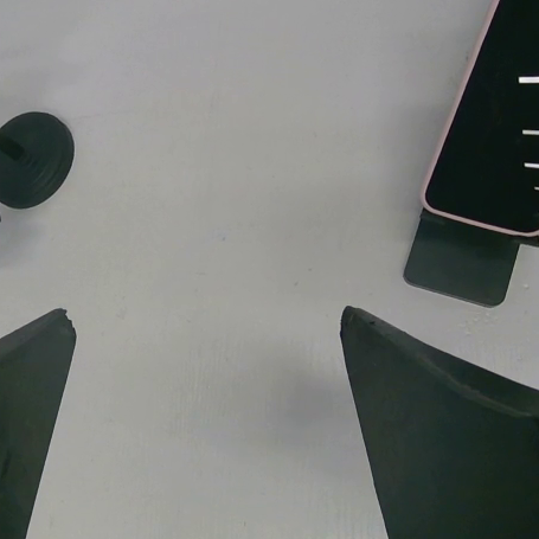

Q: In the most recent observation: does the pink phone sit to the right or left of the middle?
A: Right.
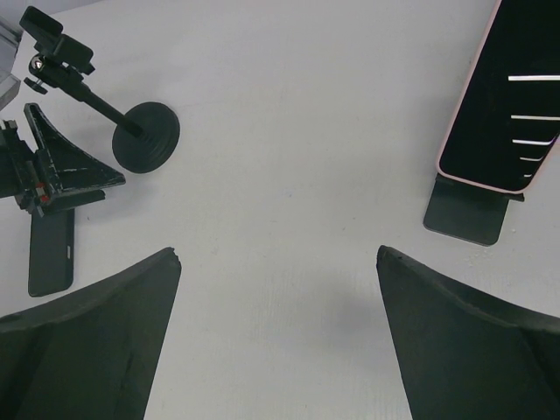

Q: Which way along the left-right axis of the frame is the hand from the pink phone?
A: Left.
